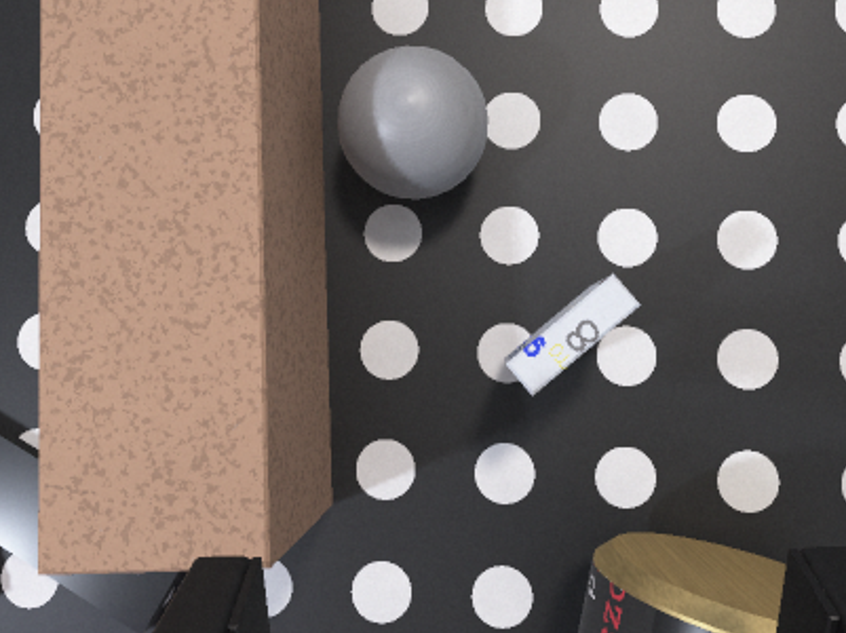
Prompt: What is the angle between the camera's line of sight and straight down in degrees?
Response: 6

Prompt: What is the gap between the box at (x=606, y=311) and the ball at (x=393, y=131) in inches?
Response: 1.8

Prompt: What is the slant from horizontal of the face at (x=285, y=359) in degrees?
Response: 90

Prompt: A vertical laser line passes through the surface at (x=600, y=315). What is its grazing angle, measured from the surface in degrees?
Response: 89

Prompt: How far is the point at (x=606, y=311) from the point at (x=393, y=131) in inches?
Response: 2.8

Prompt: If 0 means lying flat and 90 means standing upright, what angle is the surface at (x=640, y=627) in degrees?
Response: 50

